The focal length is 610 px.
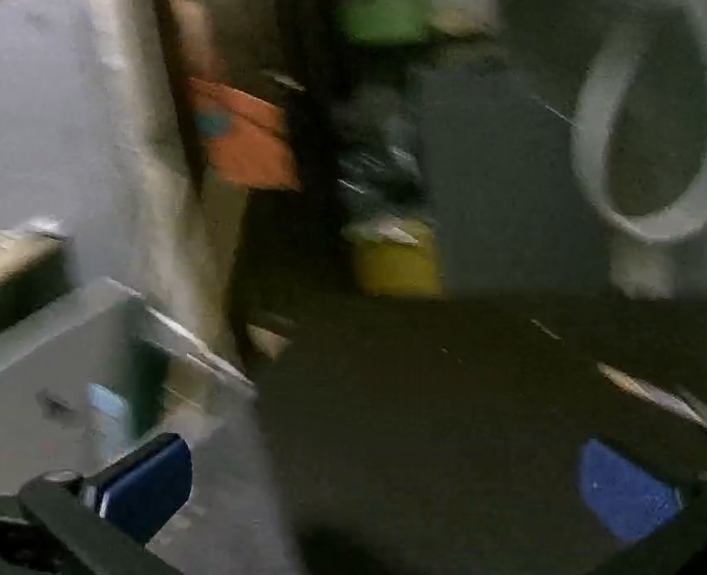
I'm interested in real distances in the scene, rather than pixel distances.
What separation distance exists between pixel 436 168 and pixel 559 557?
38.58 inches

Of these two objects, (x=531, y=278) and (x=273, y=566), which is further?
(x=531, y=278)

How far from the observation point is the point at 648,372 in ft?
1.39

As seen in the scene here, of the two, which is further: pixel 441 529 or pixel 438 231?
pixel 438 231

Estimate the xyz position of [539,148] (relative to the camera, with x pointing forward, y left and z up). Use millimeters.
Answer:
(1085, -343, 259)

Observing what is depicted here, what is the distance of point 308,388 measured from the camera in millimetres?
492

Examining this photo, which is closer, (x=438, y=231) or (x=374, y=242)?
(x=438, y=231)

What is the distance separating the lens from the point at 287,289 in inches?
78.62

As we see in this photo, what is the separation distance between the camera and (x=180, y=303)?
1057 mm

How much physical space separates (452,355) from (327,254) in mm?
1373

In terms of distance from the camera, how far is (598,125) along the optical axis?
590 millimetres

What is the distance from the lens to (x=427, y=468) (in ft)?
1.26

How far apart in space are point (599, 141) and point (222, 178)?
1.49m

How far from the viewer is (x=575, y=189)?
1094 millimetres

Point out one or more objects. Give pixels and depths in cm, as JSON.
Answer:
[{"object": "holder", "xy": [49, 404], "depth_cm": 25.9}, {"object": "grey hose", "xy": [661, 115], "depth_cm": 67.0}, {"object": "yellow bin", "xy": [396, 260], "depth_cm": 180.5}]

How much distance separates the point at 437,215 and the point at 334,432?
87.6 cm

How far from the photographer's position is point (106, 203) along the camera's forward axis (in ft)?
3.27

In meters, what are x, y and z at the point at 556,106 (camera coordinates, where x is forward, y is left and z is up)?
(0.668, -0.234, 0.212)
